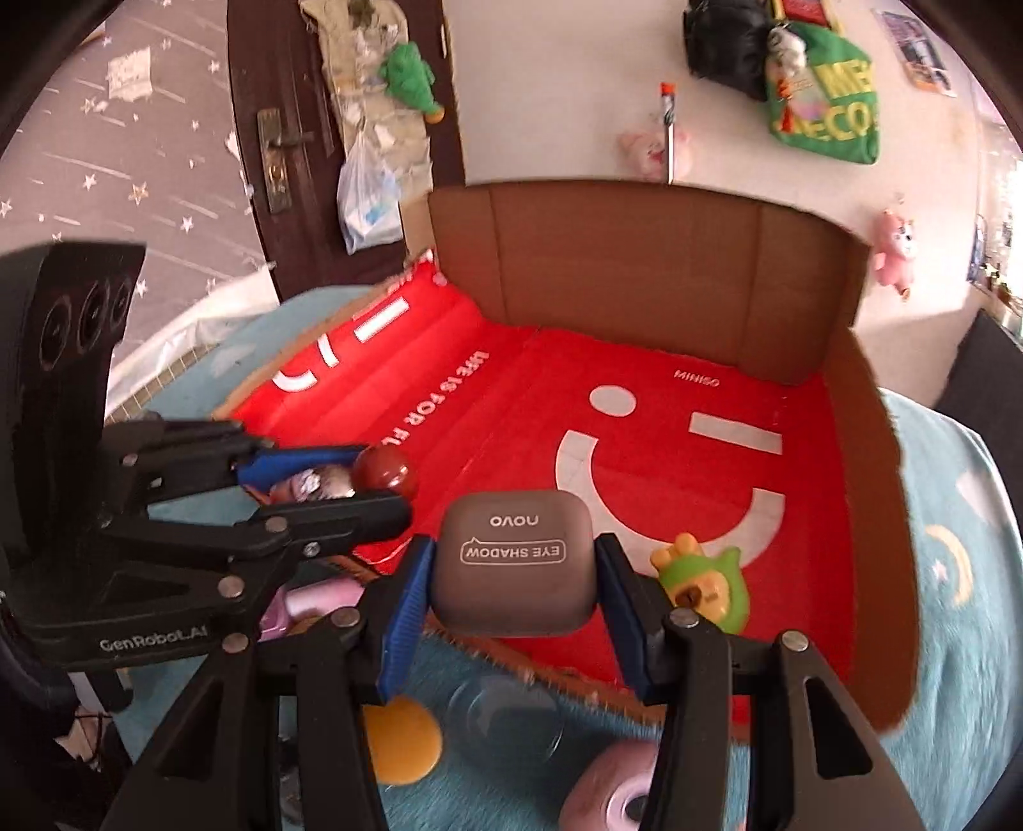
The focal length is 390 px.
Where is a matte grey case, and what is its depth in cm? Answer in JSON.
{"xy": [513, 566], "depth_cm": 10.5}
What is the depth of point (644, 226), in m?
0.235
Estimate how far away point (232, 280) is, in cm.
55.4
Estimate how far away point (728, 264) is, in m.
0.221
